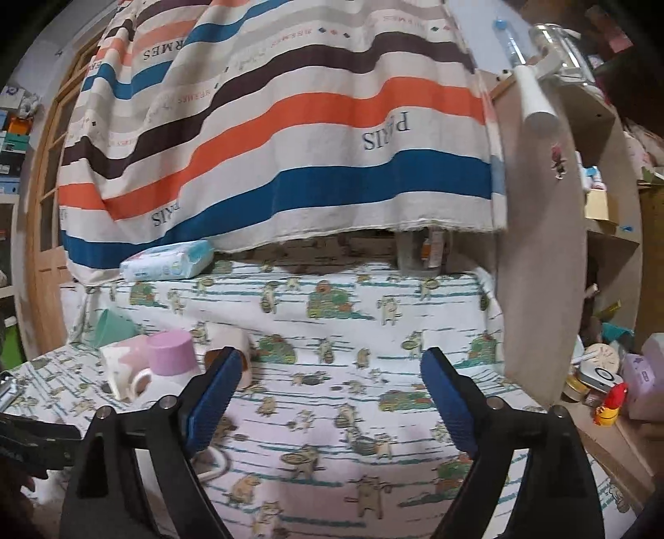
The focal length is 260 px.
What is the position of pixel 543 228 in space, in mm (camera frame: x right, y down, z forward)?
(298, -72, 264)

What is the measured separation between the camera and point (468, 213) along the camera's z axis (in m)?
0.332

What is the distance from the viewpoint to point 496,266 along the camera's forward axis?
1.305ft

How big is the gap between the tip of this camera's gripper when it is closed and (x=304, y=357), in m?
0.327

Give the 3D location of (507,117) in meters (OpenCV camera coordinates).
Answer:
(0.294, -0.271, 0.285)

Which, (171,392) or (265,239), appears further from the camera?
(265,239)

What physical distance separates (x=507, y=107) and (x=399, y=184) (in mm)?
256

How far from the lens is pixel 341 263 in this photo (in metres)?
0.506

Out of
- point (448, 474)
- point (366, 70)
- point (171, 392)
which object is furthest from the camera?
point (366, 70)

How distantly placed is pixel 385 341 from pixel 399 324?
39mm

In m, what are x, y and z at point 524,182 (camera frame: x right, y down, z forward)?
(0.295, -0.150, 0.288)

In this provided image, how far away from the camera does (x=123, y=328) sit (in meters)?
0.388

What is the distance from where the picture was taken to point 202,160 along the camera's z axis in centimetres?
43.7

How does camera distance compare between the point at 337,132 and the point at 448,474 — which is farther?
the point at 337,132

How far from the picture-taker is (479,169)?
327 mm

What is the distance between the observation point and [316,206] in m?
0.376

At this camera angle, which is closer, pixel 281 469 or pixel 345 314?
pixel 281 469

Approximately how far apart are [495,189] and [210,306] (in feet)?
1.712

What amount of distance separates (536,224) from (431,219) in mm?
168

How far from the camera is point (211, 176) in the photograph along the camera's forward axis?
43.9 centimetres

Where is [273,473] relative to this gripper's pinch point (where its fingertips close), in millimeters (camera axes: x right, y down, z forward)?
(-56, 145, 54)

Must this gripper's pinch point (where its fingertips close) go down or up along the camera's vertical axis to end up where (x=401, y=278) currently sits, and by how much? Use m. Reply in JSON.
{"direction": "up", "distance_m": 0.039}

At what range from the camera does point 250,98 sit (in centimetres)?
38.4

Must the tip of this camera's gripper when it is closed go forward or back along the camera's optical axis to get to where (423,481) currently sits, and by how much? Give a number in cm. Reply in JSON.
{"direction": "forward", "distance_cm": 3.8}

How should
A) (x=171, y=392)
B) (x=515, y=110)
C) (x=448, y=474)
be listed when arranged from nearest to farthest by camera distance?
(x=448, y=474), (x=171, y=392), (x=515, y=110)

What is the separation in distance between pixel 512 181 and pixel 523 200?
0.135 feet

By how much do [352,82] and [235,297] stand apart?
1.470 ft
